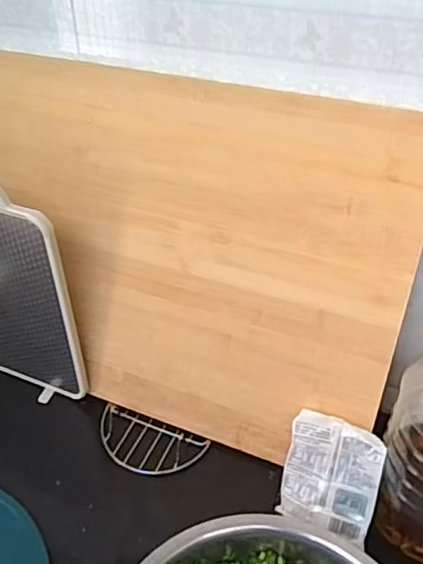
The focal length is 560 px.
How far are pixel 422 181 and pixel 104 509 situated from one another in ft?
1.927

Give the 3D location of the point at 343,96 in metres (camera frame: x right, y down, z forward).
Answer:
(0.136, -0.192, 0.586)

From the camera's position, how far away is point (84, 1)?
645 mm

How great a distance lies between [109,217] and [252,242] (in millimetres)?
206

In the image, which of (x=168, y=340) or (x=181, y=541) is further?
(x=168, y=340)

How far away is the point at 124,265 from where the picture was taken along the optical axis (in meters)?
0.783

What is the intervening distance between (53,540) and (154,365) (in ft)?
0.873

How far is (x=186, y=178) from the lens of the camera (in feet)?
2.214

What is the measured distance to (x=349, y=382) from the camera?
71.3 centimetres

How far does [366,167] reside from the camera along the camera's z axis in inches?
23.34

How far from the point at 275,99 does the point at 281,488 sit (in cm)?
49.8

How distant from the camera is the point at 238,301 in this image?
72.2 centimetres

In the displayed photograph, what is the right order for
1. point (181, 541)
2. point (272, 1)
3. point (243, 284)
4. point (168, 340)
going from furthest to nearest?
point (168, 340) → point (243, 284) → point (181, 541) → point (272, 1)

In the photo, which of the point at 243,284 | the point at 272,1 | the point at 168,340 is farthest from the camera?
the point at 168,340

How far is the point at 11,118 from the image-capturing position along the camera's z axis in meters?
0.766

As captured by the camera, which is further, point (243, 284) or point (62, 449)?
point (62, 449)

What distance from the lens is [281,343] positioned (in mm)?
718

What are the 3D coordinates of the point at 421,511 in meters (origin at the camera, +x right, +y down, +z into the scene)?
(0.256, 0.280, 0.697)

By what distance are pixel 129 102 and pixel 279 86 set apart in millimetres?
179

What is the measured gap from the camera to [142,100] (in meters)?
0.655

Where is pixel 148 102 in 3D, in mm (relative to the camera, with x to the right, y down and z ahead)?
(-73, -208, 651)

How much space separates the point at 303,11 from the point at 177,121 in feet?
0.580

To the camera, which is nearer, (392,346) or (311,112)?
(311,112)
